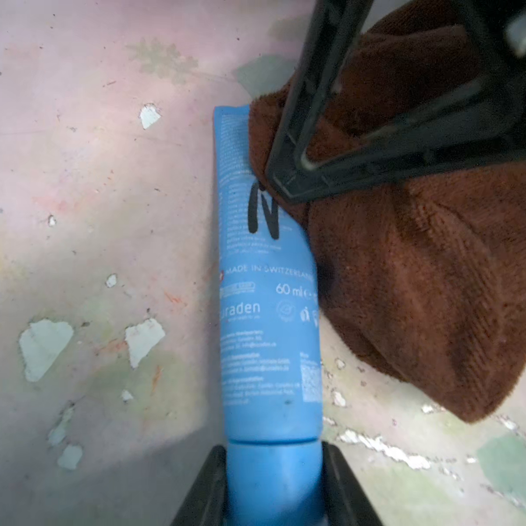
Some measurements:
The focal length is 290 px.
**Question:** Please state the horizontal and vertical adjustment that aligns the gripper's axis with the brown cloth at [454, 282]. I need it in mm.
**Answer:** Go 49 millimetres to the right and 51 millimetres up.

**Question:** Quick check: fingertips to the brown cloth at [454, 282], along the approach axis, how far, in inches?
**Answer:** 0.3 inches more.

